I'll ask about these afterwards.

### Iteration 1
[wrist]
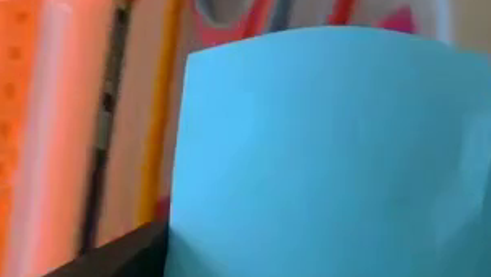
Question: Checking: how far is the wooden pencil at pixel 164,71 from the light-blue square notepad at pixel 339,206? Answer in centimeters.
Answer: 13.0


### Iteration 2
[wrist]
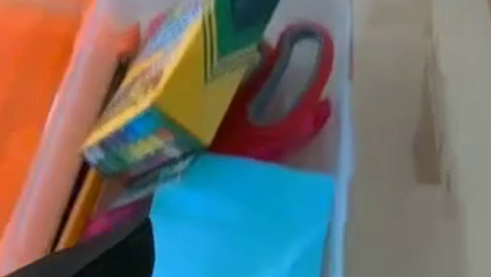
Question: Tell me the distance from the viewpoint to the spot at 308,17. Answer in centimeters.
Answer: 27.5

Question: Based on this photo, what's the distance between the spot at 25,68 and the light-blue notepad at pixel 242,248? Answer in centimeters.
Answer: 17.0

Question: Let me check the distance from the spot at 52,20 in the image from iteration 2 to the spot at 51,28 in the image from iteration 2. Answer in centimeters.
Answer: 0.6

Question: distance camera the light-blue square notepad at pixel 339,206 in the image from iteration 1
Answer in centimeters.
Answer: 8.5

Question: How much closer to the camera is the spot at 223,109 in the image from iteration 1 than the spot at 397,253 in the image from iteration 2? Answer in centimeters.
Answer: 14.1

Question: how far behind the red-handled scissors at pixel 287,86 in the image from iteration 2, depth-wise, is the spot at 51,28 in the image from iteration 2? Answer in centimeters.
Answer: 6.2

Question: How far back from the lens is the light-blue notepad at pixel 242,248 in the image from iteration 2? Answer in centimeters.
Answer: 22.2

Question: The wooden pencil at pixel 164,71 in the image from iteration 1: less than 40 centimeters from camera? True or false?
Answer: true

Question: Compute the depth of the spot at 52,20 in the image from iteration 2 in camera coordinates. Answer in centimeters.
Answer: 32.5

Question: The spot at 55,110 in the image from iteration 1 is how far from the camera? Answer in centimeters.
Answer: 18.8

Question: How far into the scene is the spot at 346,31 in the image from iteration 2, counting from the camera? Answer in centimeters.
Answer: 27.4

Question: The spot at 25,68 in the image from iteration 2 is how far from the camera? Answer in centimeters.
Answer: 30.8

